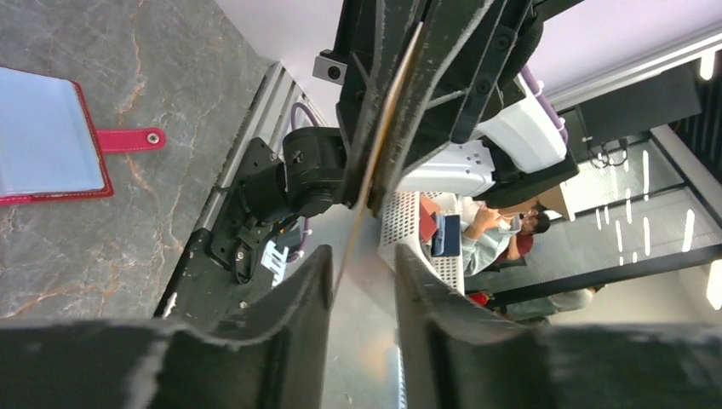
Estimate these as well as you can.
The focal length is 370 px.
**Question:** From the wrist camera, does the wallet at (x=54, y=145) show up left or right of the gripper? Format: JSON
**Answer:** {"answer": "left"}

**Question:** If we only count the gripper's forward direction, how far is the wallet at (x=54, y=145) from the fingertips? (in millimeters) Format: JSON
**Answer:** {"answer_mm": 134}

